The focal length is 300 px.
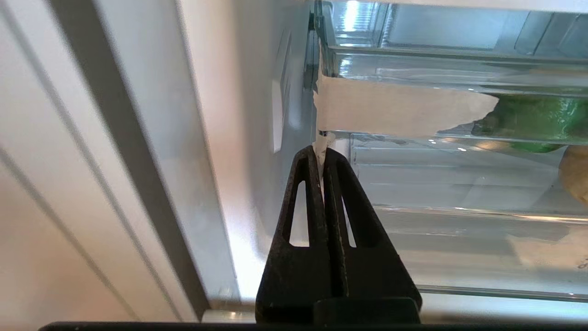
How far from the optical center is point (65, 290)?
26.0 cm

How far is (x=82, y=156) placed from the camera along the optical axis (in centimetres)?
17.2

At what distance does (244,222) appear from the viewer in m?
0.17

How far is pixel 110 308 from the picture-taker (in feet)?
0.94

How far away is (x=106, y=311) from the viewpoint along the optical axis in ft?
0.95

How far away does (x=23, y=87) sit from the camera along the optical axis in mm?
144

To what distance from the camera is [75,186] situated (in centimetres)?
18.3

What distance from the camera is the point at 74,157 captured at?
172mm

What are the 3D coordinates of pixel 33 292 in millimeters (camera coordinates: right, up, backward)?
(-232, -111, -263)

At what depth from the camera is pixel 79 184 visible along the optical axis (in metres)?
0.18
